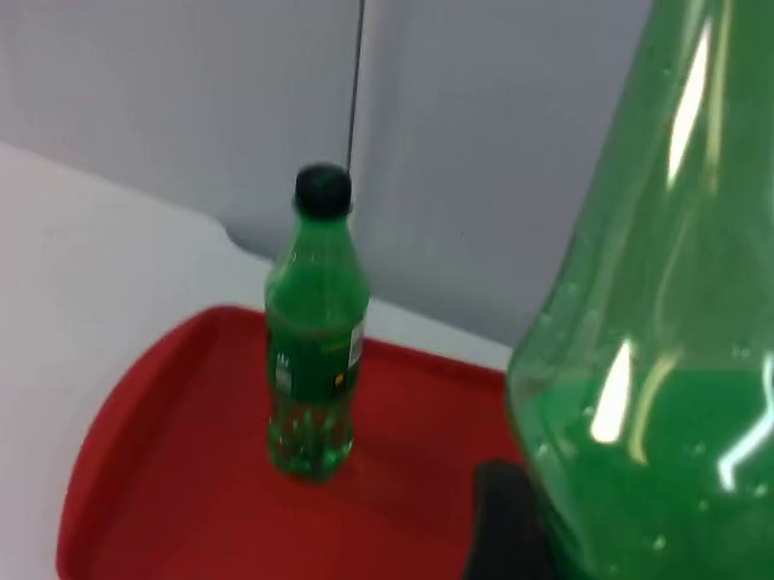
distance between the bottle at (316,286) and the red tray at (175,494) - 0.209 m
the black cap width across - 0.029 m
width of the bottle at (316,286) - 0.057 m
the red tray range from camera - 0.523 m
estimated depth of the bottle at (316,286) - 0.418 m
